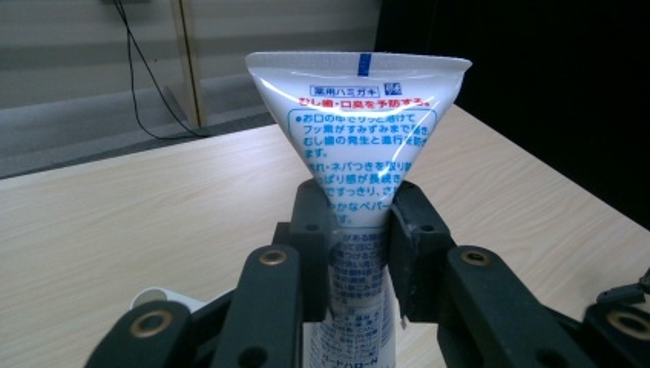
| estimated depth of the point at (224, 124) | 1.548 meters |
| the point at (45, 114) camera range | 1.179 meters |
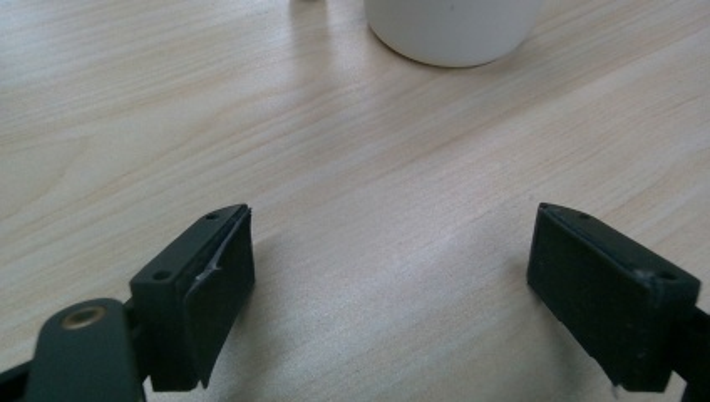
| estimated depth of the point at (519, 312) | 0.099 meters |
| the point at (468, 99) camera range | 0.136 meters |
